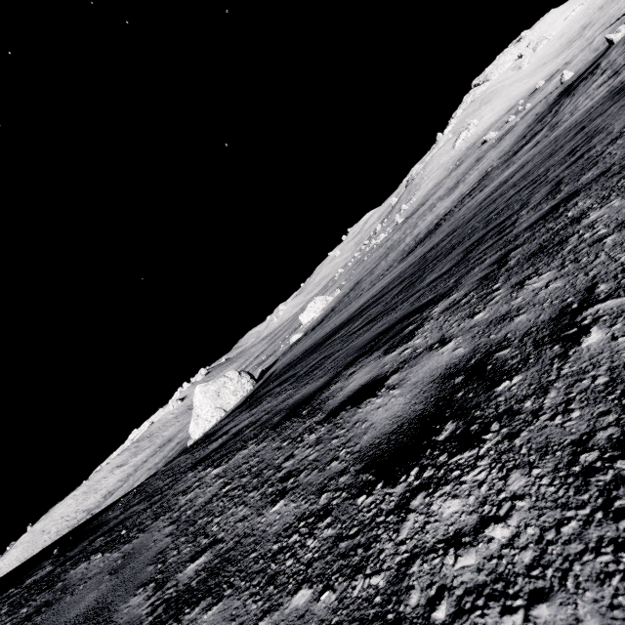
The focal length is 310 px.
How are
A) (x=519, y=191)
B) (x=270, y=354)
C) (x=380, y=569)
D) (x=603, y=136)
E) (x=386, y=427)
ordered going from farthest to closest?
(x=270, y=354)
(x=519, y=191)
(x=603, y=136)
(x=386, y=427)
(x=380, y=569)

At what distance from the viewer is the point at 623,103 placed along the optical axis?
9.20 m

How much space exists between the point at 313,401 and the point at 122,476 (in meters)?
80.0

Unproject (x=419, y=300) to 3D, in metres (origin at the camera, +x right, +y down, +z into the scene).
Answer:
(1.67, -0.19, 4.89)

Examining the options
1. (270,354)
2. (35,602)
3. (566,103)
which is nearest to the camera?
(35,602)

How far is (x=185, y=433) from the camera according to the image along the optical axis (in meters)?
52.3

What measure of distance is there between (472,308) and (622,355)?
1.52m

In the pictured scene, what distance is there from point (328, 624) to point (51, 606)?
10.2ft

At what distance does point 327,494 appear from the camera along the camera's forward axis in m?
1.57

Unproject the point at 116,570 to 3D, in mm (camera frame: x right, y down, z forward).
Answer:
(-1550, 2045, 2475)

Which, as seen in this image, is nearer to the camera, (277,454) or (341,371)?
(277,454)

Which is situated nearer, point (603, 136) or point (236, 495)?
point (236, 495)

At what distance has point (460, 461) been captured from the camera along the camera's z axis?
1.18 m

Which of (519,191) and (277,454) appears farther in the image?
(519,191)

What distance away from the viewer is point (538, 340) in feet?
5.08

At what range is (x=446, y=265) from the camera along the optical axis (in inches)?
276

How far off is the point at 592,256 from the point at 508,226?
447 cm

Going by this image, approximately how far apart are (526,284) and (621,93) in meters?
15.9

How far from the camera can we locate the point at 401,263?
21594mm

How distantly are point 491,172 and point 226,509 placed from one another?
34.9m

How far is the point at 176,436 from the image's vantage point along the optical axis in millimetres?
58031

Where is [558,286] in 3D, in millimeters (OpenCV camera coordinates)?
(1511, -159, 1923)

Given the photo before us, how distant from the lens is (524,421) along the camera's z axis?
3.76 feet
